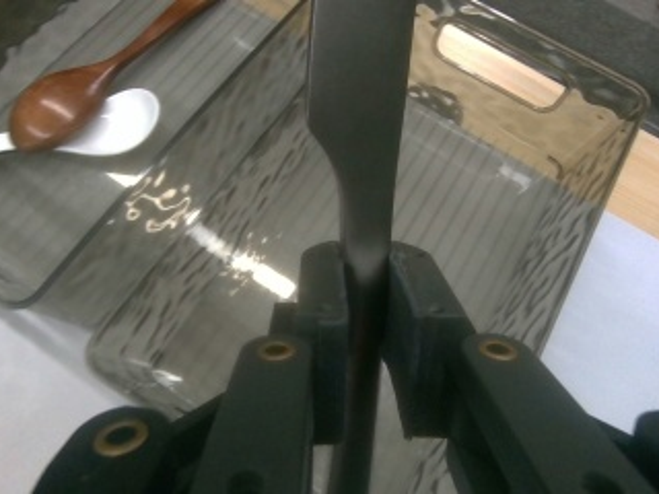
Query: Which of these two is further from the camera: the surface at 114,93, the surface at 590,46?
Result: The surface at 590,46.
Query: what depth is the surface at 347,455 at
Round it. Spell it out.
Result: Ten centimetres.
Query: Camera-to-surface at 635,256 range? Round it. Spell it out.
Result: Twenty-eight centimetres.
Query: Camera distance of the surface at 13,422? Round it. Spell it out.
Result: Twenty-three centimetres.
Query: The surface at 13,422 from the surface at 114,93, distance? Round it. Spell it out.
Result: Twenty centimetres.
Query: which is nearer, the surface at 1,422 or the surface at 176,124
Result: The surface at 1,422.
